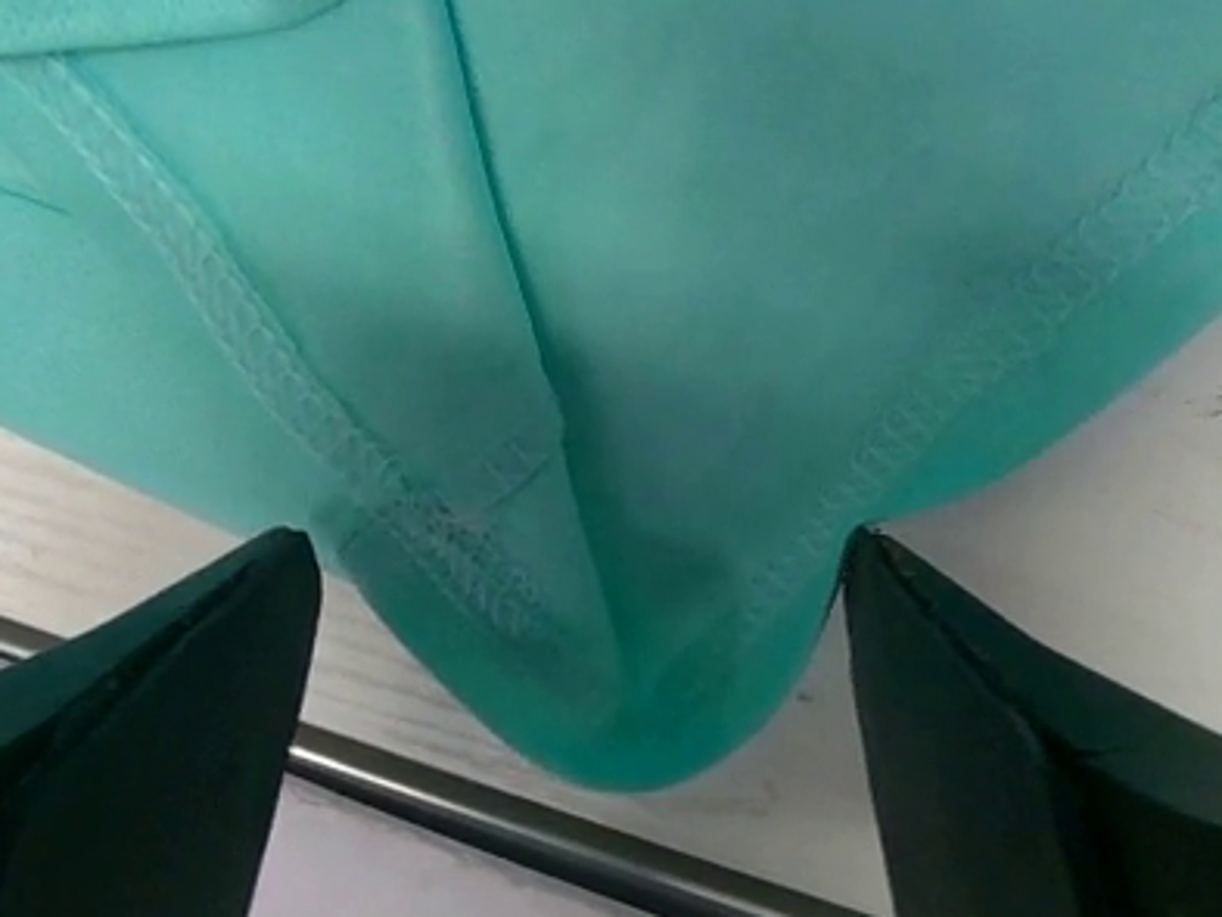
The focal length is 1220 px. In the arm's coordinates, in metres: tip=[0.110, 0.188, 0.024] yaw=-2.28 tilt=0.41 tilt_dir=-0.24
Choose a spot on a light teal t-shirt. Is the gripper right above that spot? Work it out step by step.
Light teal t-shirt: at (573, 138)
Spot straight below the gripper: (601, 512)
Error right in the picture ≈ -0.003 m
Error up in the picture ≈ 0.049 m
Picture right, in the arm's axes = (cos(yaw), sin(yaw)) = (cos(-2.28), sin(-2.28)) = (-0.651, -0.759)
Picture up, in the arm's axes = (-sin(yaw), cos(yaw)) = (0.759, -0.651)
Move = error right × picture right + error up × picture up = -0.003 × (-0.651, -0.759) + 0.049 × (0.759, -0.651) = (0.039, -0.030) m
Goal = tip + move = (0.110, 0.188) + (0.039, -0.030) = (0.149, 0.158) m
Length of the move = √(0.039² + (-0.030)²) = 0.049 m
Lined up (within 0.02 m)? 0.049 ≥ 0.02, so no
